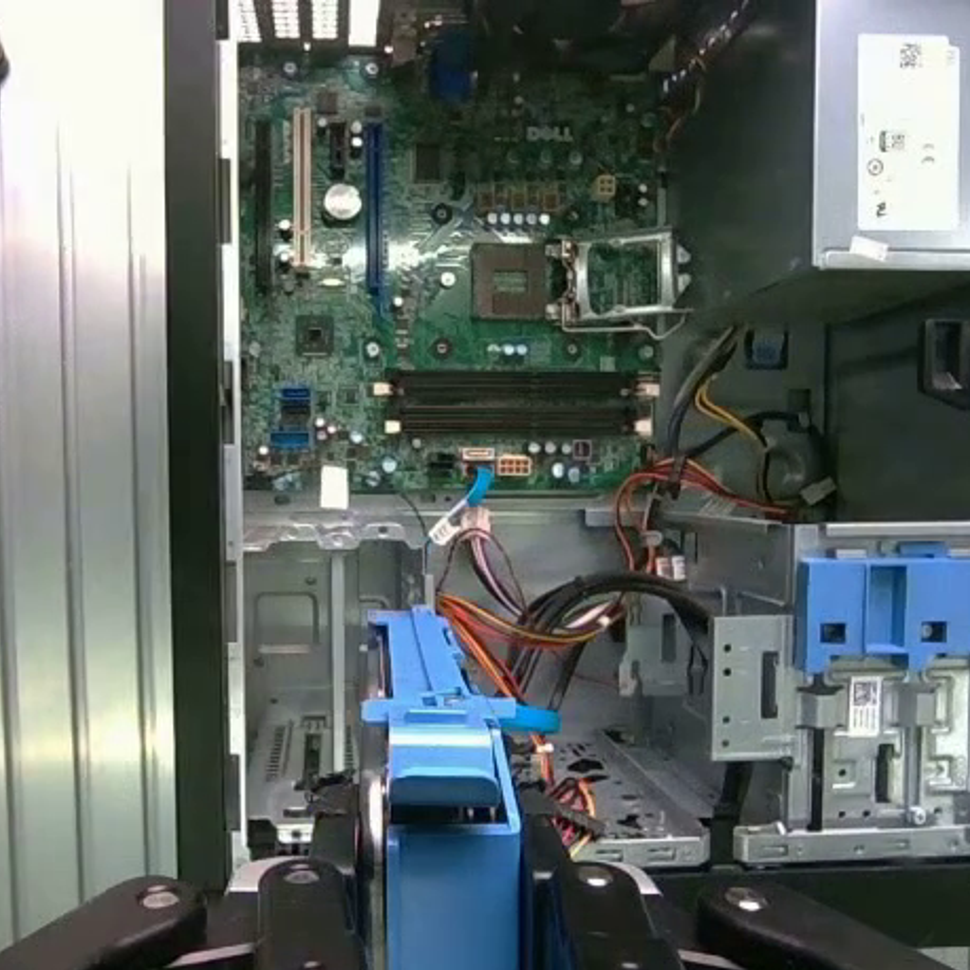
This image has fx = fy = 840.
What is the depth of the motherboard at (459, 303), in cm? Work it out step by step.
Physical span: about 23.3 cm
Endpoints: (459, 56), (459, 487)
Span in pixels = 487 - 56 = 431 px
Distance = focal length * physical span / span in pixels = 840 * 23.3 / 431 = 45.4 cm
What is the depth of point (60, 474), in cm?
48.2
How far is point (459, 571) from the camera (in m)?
0.49
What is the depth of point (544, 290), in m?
0.47
